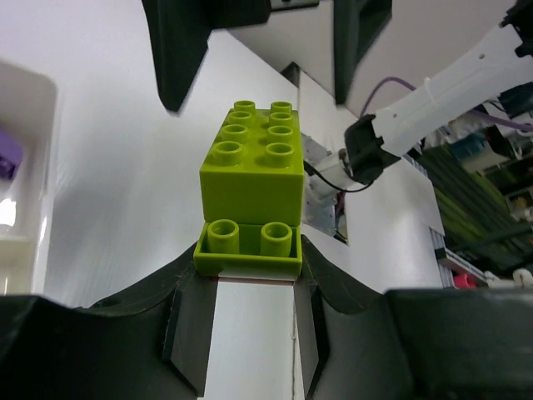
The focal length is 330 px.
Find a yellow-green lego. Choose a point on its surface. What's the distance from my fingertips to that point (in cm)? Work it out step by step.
Where the fingertips would meet: at (254, 241), depth ≈ 14.9 cm
Yellow-green lego: at (252, 168), depth ≈ 9.8 cm
Ahead = object depth - fingertip depth = 9.8 - 14.9 = -5.1 cm
Right of the fingertips ≈ 0.2 cm
Down from the fingertips ≈ -2.8 cm
Distance = √(ahead² + right² + down²) = √((-5.1)² + 0.2² + (-2.8)²) = 5.8 cm
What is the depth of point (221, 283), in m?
0.399
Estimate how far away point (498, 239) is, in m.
2.947
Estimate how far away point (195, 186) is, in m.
0.431
